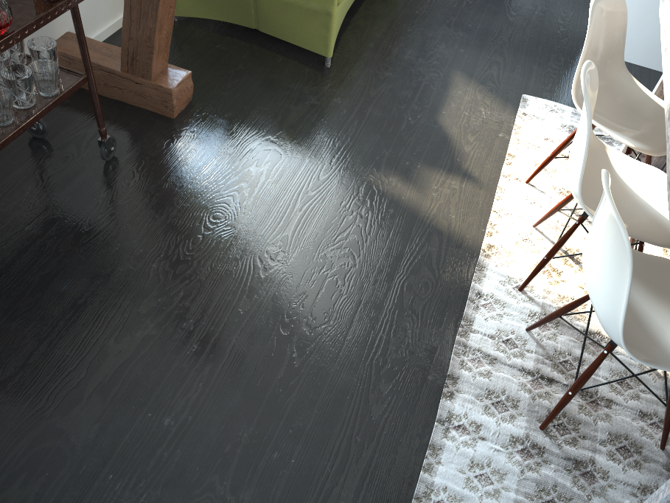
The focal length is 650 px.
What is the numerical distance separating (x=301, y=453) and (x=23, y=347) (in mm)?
905

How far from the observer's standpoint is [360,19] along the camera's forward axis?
149 inches

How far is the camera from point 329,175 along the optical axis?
109 inches

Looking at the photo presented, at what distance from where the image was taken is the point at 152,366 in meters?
2.00

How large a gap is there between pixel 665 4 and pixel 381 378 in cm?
186

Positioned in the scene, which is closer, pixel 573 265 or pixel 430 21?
pixel 573 265

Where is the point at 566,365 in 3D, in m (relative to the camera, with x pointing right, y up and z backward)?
(0.79, -0.39, -2.23)

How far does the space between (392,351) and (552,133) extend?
5.40ft

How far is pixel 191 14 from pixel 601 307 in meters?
2.66

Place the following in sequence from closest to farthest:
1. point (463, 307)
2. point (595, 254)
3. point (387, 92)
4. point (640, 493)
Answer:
point (595, 254)
point (640, 493)
point (463, 307)
point (387, 92)

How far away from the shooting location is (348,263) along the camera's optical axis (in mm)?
2423

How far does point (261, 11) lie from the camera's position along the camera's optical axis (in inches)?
131

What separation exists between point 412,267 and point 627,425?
892 mm

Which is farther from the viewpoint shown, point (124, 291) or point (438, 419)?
point (124, 291)

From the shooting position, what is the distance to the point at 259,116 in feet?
9.79

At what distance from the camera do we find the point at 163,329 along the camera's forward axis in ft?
6.91

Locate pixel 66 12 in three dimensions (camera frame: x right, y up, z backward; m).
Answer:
(-1.20, 1.07, -2.92)

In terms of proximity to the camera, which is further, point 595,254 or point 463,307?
point 463,307

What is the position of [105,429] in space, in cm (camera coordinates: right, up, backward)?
(-65, -50, -185)

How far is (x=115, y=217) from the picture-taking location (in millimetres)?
2419

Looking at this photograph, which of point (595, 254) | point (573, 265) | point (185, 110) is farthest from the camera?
point (185, 110)

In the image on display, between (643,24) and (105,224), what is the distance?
10.4ft

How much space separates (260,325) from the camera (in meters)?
2.17
